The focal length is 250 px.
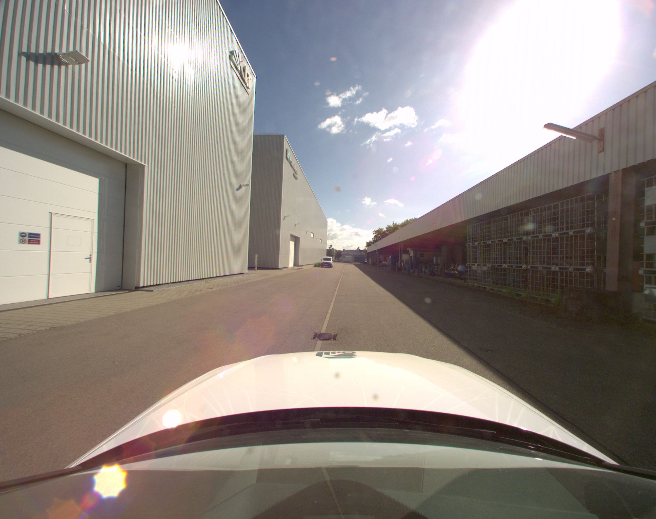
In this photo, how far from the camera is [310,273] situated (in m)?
23.9

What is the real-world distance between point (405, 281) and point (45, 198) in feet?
54.6

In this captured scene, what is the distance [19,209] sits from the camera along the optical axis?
5.85 metres

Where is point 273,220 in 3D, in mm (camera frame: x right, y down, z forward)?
(-6351, -4053, 26538)

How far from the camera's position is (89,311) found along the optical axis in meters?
5.74

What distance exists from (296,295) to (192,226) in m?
6.03

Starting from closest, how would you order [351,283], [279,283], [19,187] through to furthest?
[19,187], [279,283], [351,283]

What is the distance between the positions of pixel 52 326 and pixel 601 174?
44.2 ft

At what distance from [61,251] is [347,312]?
8.10 m

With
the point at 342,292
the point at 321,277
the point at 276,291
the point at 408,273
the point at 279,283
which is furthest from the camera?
the point at 408,273

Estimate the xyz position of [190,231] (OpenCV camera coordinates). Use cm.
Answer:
(-654, -121, 1132)

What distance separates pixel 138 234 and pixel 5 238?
10.2 ft

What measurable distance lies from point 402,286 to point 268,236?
17.1 meters

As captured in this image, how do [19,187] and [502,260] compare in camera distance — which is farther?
[502,260]

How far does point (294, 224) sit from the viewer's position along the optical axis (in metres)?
33.0

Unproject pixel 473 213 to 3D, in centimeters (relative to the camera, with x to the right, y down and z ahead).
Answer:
(795, -248, 1388)

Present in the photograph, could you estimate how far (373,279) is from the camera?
18538mm

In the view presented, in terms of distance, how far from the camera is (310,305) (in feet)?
26.9

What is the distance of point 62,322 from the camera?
4.73m

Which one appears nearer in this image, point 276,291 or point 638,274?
point 638,274

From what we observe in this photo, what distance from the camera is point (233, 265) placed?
51.4 feet

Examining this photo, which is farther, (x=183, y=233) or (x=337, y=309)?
(x=183, y=233)

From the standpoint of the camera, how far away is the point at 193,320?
5.52 meters
